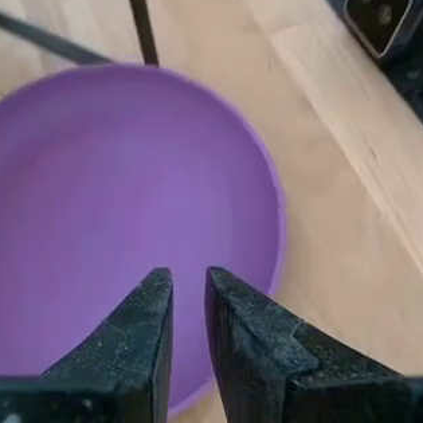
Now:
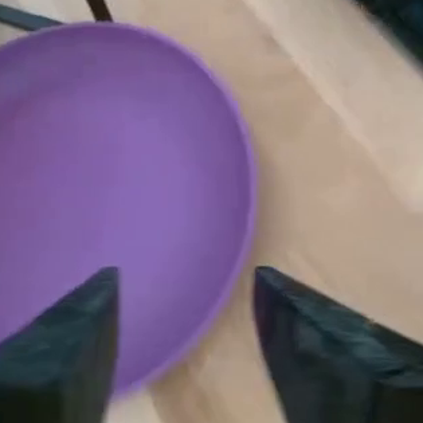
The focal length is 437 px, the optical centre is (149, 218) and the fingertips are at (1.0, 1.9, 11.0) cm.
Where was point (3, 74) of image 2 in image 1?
[46, 105]
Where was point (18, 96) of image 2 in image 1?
[58, 125]
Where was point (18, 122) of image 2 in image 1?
[54, 151]
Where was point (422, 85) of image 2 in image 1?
out of view
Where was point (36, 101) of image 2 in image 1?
[75, 132]
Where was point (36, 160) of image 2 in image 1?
[68, 190]
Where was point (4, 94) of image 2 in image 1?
[46, 122]
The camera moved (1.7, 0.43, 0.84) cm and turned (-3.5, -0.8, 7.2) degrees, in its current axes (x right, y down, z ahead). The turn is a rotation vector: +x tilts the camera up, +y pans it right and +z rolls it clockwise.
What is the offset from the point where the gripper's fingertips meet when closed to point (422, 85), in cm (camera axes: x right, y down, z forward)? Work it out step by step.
Match in image 1: out of view, so can't triangulate
Estimated depth: about 20.4 cm
Right of the camera: about 12.9 cm
Down from the camera: about -6.3 cm
Offset = (right, down, depth) - fingertips = (12.9, -6.3, 20.4) - (1.0, 1.9, 11.0) = (11.9, -8.2, 9.4) cm
Between the fingers? no
